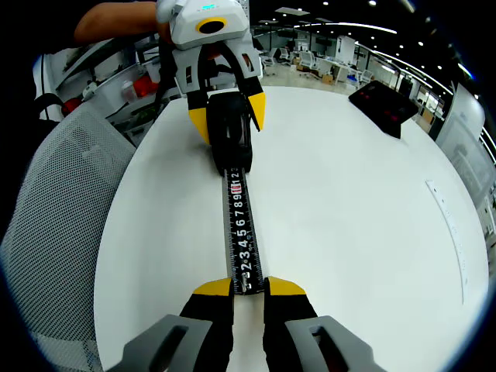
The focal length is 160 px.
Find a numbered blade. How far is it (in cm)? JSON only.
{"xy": [246, 275], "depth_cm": 11.6}
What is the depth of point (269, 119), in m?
0.274
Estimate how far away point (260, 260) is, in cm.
13.3
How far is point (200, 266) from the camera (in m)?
0.131
